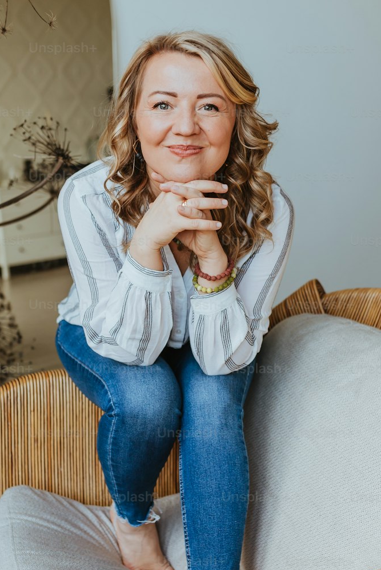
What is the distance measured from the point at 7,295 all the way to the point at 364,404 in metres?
1.39

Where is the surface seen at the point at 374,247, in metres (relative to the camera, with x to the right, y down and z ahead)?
(0.88, -0.18, 3.41)

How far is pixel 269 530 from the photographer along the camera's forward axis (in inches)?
48.3

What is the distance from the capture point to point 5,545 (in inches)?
47.3

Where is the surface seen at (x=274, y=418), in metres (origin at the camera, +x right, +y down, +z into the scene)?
(0.16, 0.26, 1.34)

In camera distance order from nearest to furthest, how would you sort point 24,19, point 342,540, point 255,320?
point 342,540, point 255,320, point 24,19

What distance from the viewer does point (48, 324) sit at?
238cm

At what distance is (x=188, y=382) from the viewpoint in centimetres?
126

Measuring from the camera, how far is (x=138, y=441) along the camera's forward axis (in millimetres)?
1197

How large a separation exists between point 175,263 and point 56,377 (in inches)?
14.7

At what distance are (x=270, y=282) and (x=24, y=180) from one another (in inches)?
44.6

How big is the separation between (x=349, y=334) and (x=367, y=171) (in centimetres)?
200

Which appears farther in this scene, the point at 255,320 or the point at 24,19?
the point at 24,19

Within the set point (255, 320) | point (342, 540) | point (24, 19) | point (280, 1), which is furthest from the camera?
point (280, 1)

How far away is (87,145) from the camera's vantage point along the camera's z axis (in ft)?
7.20

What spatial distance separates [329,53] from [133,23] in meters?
0.97

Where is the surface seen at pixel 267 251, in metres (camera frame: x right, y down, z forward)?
(0.14, -0.06, 1.31)

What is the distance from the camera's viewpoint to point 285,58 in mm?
2743

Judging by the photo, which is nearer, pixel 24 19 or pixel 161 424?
pixel 161 424

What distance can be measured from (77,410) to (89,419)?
35 mm

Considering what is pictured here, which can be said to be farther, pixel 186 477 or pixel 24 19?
pixel 24 19

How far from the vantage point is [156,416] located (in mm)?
1190

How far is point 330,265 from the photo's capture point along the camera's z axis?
3220 mm
